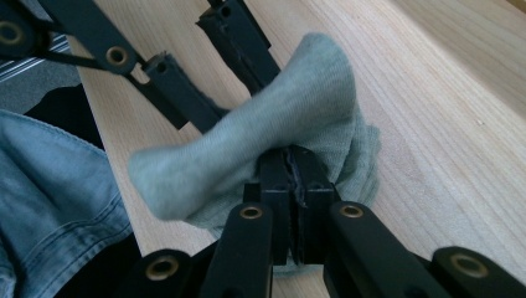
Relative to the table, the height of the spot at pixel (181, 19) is 0.0 cm.
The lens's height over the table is 12.3 cm.
